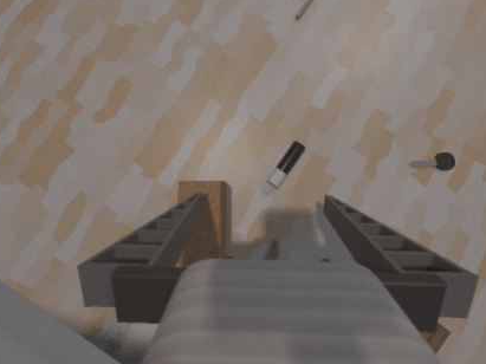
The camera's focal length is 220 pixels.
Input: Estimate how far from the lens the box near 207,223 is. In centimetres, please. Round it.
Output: Around 19 cm.
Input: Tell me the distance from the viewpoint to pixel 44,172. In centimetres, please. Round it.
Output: Close to 24 cm.
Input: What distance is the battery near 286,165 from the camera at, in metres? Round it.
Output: Close to 0.22 m.
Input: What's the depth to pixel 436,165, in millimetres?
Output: Looks like 226 mm.
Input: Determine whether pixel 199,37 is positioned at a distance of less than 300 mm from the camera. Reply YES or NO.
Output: YES
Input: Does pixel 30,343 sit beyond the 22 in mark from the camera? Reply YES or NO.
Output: YES
